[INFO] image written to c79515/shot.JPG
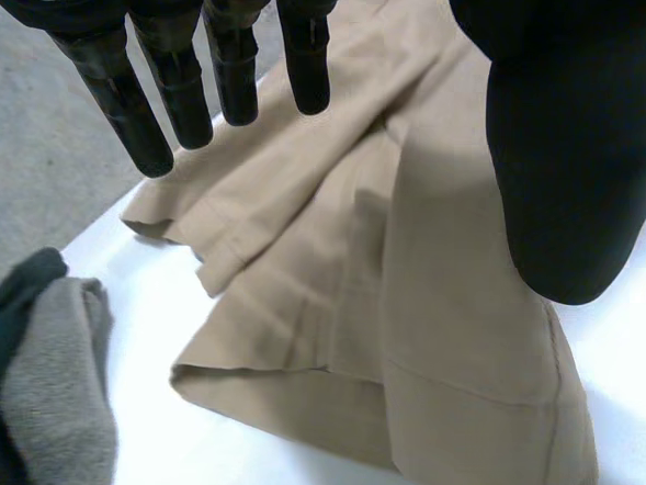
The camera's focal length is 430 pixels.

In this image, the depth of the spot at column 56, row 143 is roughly 23.5 inches.
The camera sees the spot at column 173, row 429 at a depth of 8.6 inches.
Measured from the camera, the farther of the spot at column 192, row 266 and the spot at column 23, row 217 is the spot at column 23, row 217.
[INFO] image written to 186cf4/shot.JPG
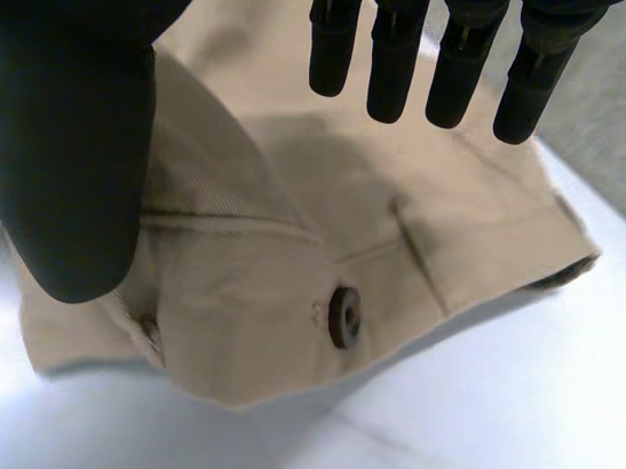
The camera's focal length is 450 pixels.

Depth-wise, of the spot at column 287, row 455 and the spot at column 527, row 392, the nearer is the spot at column 287, row 455.
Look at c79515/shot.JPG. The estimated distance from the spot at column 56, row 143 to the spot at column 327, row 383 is 23.1 inches.
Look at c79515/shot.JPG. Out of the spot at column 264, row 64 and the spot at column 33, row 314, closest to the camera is the spot at column 33, row 314.
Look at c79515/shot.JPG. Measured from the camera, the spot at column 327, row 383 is 7.6 inches away.
